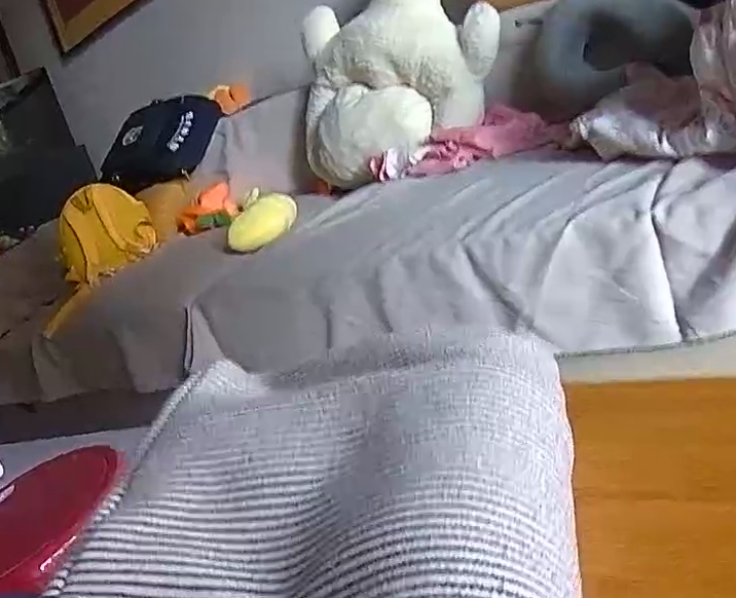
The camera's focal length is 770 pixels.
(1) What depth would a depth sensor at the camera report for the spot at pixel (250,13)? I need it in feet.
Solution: 7.1 feet
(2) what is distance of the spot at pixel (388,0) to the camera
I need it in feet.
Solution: 5.3 feet
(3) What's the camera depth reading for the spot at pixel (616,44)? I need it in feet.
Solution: 4.4 feet
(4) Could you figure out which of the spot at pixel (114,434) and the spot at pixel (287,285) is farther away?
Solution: the spot at pixel (287,285)
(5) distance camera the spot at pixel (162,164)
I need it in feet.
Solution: 6.8 feet
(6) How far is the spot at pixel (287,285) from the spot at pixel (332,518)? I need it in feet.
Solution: 3.7 feet
